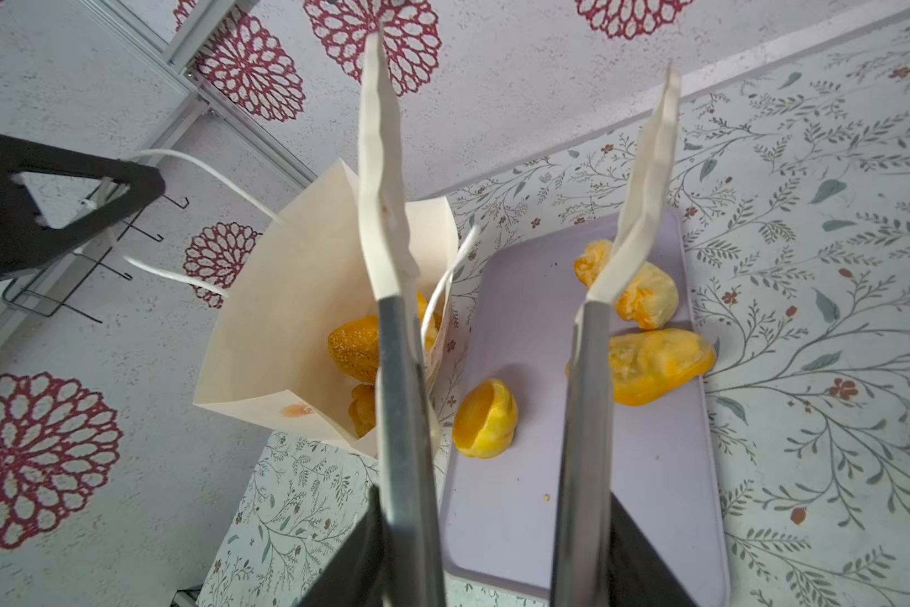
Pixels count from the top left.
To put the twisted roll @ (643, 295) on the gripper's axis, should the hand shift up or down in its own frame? down
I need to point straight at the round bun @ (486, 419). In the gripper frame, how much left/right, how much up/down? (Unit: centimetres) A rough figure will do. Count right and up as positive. (-1, -17)
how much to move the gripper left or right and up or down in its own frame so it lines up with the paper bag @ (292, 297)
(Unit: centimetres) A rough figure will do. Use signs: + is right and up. (-19, -7)
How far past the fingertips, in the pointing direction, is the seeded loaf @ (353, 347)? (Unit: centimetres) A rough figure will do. 26
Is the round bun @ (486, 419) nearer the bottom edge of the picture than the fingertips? no
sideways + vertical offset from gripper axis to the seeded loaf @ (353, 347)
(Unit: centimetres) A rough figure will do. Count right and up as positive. (-15, -13)
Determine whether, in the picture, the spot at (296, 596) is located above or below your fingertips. below
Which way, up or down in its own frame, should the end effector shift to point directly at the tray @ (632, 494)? down
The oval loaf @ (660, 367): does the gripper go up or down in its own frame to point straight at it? down
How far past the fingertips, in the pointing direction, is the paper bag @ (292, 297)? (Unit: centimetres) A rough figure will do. 25
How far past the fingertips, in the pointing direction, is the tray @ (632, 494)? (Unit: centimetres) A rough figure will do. 15
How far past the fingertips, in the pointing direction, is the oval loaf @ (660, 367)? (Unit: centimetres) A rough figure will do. 19
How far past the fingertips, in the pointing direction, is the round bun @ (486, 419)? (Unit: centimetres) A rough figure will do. 21
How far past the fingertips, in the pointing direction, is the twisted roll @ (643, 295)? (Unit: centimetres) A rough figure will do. 24
